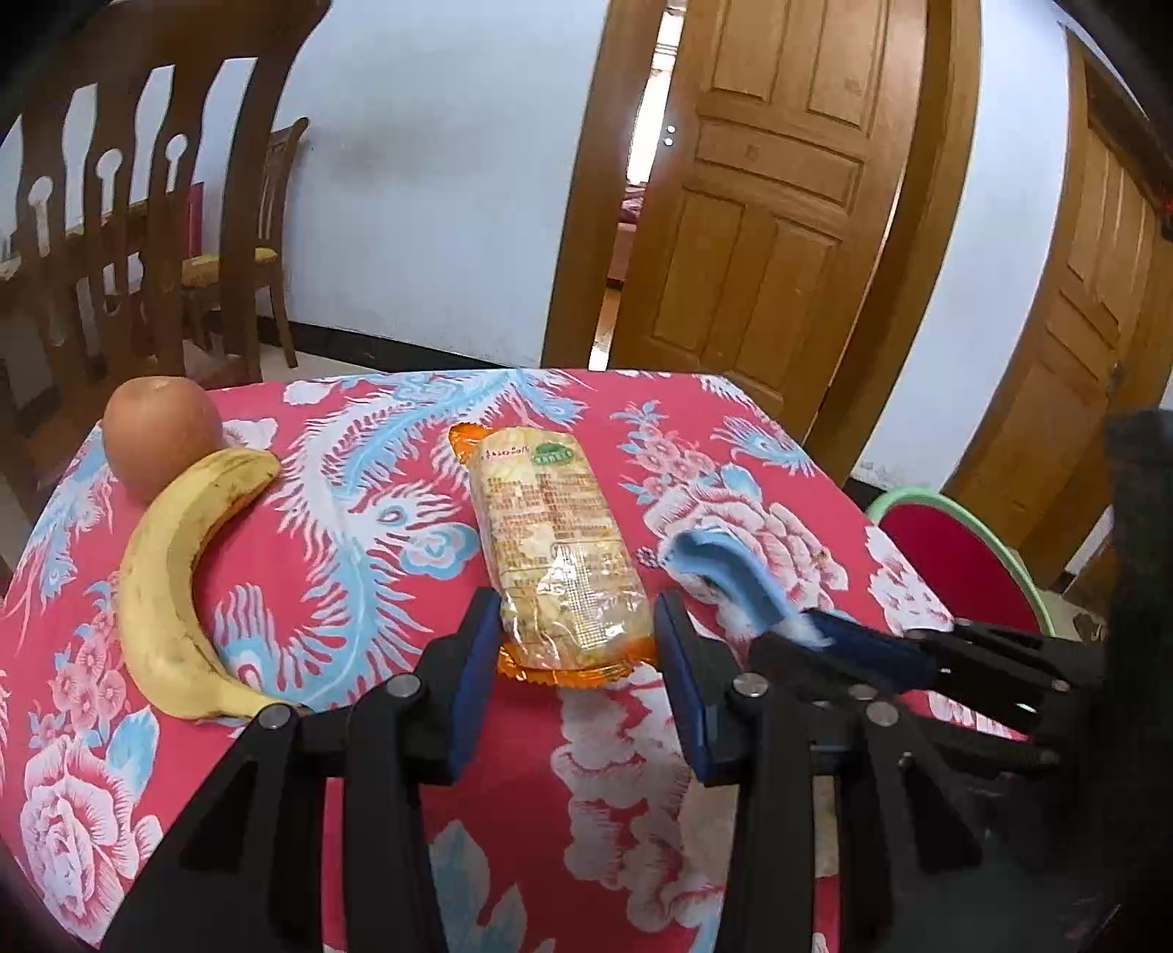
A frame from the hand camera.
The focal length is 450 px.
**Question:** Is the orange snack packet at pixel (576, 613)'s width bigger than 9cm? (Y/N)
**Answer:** N

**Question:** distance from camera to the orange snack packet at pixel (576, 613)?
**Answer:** It's roughly 112mm from the lens.

